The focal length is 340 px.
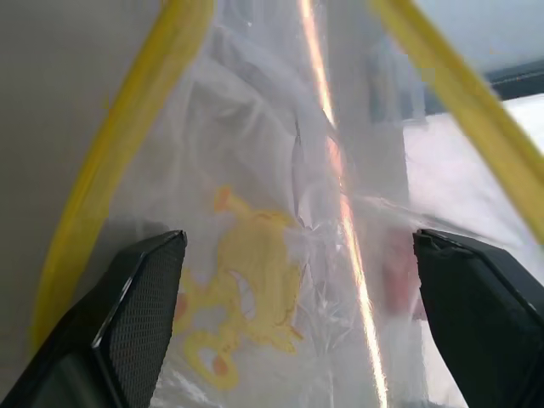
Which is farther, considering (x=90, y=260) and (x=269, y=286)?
(x=269, y=286)

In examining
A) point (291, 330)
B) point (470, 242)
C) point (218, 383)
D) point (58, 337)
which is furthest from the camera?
point (291, 330)

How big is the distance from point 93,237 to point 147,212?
1.7 centimetres

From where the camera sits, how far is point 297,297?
0.176 meters

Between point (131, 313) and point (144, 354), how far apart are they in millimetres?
14

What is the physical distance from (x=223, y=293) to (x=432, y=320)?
75mm

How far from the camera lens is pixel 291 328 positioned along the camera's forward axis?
0.170 m

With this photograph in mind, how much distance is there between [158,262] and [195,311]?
46 millimetres

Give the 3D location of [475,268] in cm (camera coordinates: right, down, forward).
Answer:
(4.4, 1.3, 7.0)

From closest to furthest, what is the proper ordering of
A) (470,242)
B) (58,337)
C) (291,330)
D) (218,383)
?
(58,337) → (470,242) → (218,383) → (291,330)

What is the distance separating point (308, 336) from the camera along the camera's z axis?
18.1 centimetres

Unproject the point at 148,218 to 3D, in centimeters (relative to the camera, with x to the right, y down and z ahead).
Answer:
(-3.4, 0.4, 9.6)

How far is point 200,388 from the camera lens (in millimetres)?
112

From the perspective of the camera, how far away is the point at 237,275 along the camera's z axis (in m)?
0.141

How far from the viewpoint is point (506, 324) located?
0.061 meters

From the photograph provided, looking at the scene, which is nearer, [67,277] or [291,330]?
[67,277]

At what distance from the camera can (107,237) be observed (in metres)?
0.085

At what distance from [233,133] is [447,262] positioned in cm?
9.6

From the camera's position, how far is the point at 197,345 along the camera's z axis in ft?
0.375

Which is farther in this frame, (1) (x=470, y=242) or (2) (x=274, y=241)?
(2) (x=274, y=241)

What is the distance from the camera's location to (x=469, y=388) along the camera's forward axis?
7.2 cm

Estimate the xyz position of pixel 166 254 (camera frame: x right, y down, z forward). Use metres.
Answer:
(-0.025, 0.012, 0.082)
